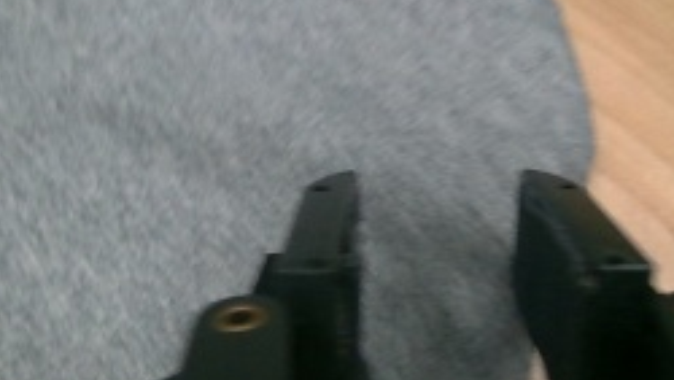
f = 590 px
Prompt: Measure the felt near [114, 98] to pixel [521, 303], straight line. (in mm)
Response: 102

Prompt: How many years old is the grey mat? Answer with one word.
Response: Unknown

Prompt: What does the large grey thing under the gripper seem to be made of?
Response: It seems to be made of a soft fabric such as felt.

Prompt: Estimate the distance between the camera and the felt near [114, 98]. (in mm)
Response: 140

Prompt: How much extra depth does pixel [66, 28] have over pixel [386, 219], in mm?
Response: 36

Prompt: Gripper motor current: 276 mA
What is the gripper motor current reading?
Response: It is 276 mA.

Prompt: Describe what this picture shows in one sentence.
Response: A blurry close-up shows two black gripper fingers over a grey, felt-like mat with a rounded edge, with a light wooden surface showing at the right.

